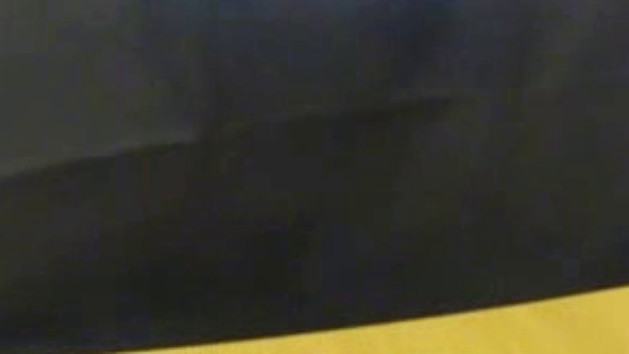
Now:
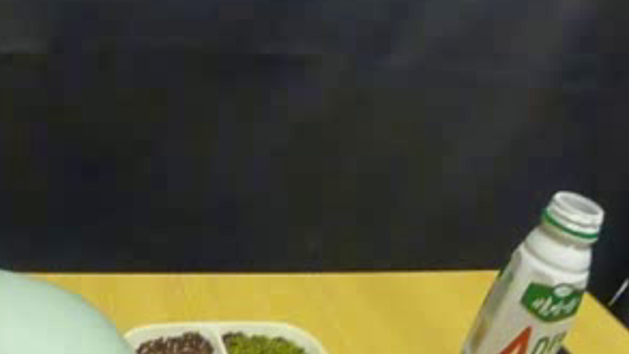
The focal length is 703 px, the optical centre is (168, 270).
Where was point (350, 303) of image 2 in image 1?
[530, 330]
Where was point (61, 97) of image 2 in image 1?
[225, 174]
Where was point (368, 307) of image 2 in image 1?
[549, 331]
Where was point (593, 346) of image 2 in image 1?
out of view
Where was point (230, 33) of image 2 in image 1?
[369, 86]
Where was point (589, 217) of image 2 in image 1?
out of view
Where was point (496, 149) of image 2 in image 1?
out of view
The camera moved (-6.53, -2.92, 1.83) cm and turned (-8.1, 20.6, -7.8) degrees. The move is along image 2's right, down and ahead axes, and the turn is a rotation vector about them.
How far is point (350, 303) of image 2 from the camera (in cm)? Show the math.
Same point in image 1: (530, 330)
Lens distortion: too large to triangulate
Depth by eye: about 62.6 cm
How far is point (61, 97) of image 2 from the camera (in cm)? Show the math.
Same point in image 1: (225, 174)
Lens distortion: too large to triangulate
Depth by eye: about 62.0 cm
